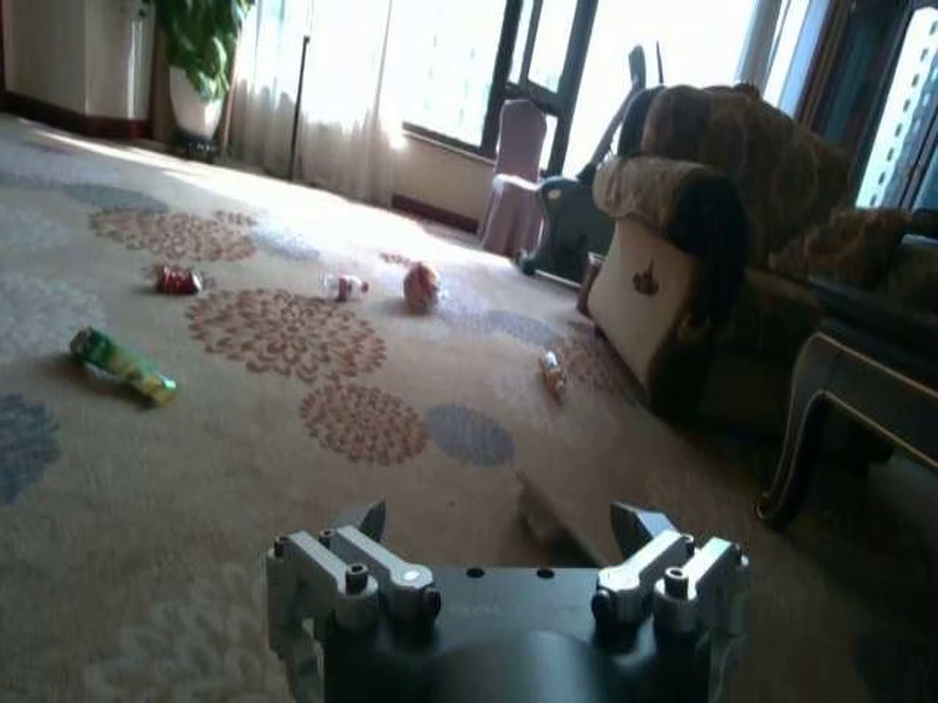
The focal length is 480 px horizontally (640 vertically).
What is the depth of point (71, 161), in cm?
226.8
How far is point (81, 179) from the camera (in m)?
2.075
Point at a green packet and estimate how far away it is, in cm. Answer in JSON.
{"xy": [93, 347], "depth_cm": 100.3}
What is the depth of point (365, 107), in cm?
374.5
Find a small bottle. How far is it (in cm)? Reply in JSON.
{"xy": [340, 286], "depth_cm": 174.0}
